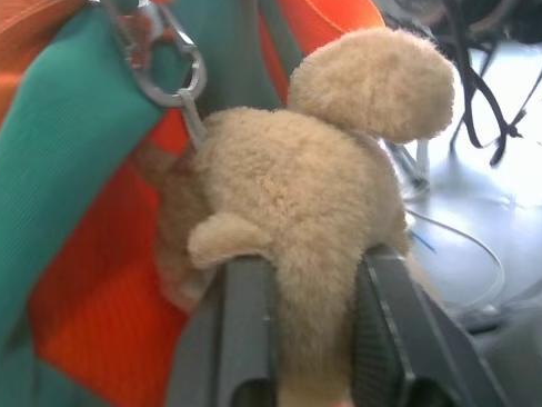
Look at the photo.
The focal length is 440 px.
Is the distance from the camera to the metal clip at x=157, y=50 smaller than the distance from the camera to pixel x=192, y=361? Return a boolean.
false
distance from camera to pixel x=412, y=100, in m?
about 0.088 metres
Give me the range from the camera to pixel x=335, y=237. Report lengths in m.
about 0.079 metres
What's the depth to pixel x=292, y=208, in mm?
about 80 millimetres
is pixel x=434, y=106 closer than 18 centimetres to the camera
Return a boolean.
true
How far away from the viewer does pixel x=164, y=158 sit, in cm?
about 9.5 centimetres
